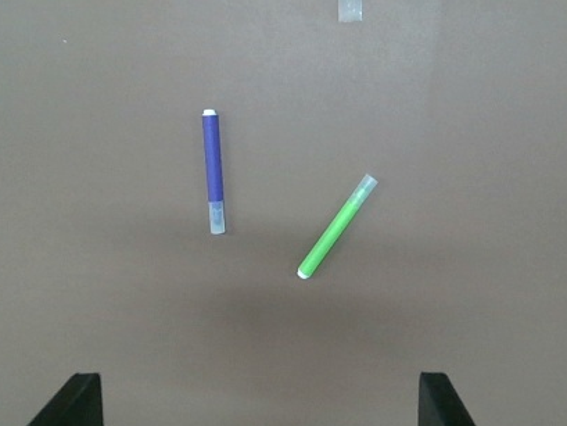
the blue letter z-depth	not in frame
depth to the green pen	56.7 cm
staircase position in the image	not in frame
